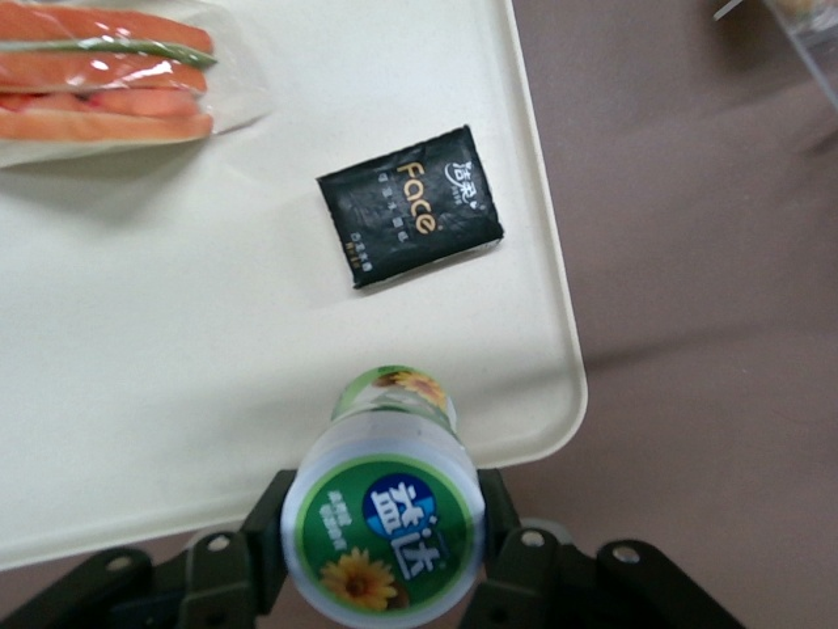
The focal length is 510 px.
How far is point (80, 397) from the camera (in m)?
0.268
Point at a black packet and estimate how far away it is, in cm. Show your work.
Pixel: (407, 207)
Edges: (336, 233), (487, 181)
Size in pixels = √((487 - 336)² + (233 - 181)²) = 160 px
Actual size ≈ 7.2 cm
Distance = focal length · actual size / size in pixels = 510 · 7.2 / 160 = 22.9 cm
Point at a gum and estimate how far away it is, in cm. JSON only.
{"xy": [380, 524], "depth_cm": 12.7}
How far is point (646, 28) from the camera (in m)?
0.244
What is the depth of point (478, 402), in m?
0.264
